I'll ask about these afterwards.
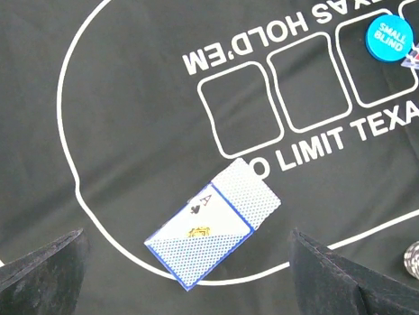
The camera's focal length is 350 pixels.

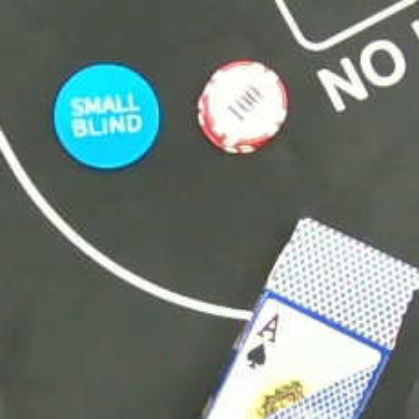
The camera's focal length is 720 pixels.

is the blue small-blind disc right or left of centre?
left
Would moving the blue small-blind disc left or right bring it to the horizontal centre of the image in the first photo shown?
left
